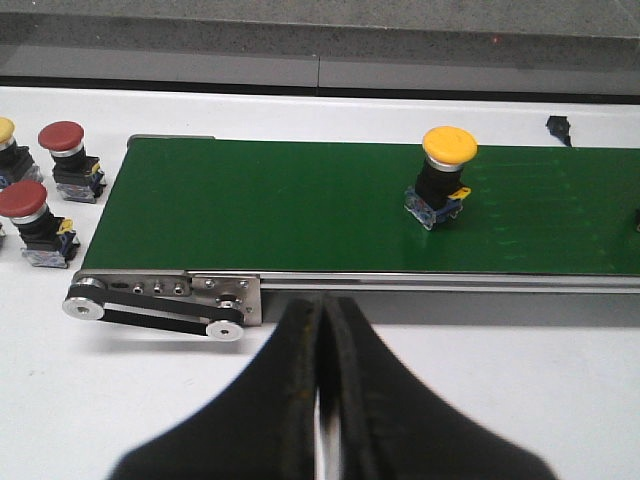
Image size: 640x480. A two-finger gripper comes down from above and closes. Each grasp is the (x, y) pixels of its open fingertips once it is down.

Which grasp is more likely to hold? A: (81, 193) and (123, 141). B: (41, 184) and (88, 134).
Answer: B

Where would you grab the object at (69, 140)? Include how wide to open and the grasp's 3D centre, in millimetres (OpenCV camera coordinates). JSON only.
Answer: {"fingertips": [[37, 168], [103, 149]], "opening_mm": 58, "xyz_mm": [-231, -55, 457]}

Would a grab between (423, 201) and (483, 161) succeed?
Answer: Yes

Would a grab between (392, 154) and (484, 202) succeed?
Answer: Yes

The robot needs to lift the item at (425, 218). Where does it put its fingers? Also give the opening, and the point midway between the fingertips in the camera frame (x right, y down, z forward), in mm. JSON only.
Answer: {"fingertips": [[402, 162], [481, 182]], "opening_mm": 59, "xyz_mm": [90, -34, 365]}

